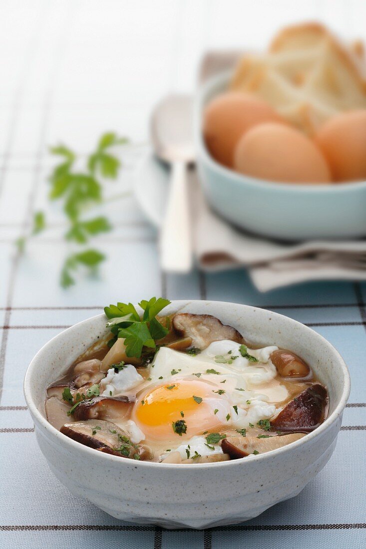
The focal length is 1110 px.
> Along whichever side is longest, how long is the brown egg at (280,155) in centimetres?
5
> How far is the spoon at (179,159) to the fresh parsley sprig at (79,202) in centimetres?
7
